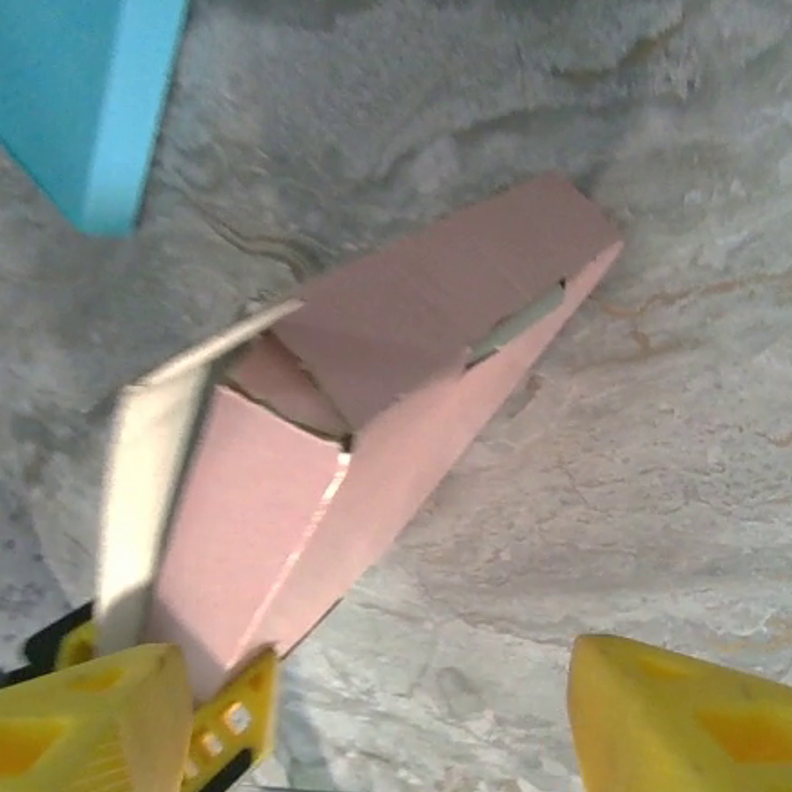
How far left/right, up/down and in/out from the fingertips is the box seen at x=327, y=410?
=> 0.4 inches left, 0.6 inches up, 2.0 inches forward.
